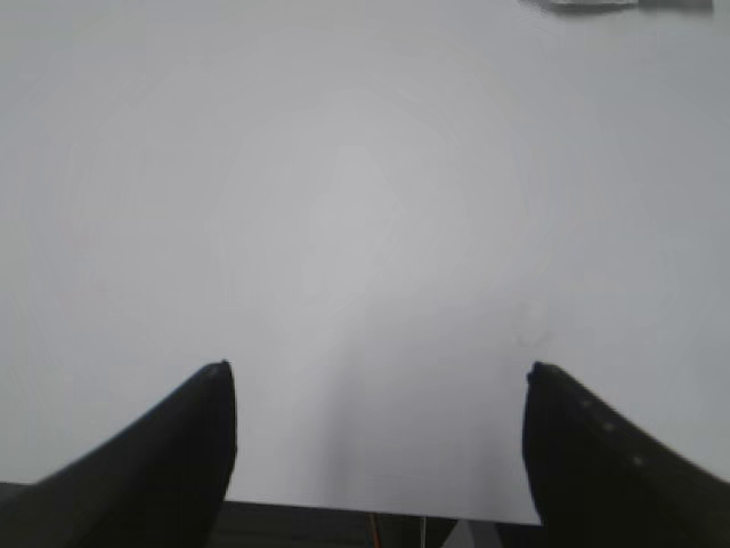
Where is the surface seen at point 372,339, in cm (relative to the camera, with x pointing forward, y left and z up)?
(28.4, -0.2, -4.1)

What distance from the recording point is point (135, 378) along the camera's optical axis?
287mm

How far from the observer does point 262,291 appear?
290 mm

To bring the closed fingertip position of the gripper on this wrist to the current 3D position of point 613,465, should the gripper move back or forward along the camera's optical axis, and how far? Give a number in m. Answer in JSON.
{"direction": "back", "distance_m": 0.040}

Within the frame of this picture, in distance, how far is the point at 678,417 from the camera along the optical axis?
0.271 meters

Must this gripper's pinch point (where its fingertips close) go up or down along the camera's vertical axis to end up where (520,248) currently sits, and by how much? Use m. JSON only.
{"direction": "up", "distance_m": 0.038}

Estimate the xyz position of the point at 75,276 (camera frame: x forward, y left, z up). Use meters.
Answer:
(0.295, 0.153, -0.010)

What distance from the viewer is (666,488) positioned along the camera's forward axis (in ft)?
0.242

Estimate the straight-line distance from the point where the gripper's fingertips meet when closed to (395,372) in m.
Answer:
0.164

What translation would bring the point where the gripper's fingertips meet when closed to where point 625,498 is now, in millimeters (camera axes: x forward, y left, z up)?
(-44, -33, 0)

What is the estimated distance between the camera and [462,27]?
0.307 metres

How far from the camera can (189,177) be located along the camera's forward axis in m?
0.301

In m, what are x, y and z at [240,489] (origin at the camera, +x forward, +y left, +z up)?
(0.278, 0.063, -0.114)

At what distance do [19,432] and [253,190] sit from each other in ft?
0.556

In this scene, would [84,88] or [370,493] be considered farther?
[84,88]

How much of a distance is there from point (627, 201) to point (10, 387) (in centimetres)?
33.0

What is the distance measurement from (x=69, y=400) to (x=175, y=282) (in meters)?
0.078

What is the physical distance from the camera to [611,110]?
29.8 centimetres

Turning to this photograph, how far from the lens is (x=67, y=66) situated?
0.313m

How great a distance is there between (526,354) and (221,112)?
0.671 ft

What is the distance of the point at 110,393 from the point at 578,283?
24.4 cm

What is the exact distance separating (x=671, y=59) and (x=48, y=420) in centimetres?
37.4

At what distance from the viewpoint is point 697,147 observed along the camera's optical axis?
0.959 feet
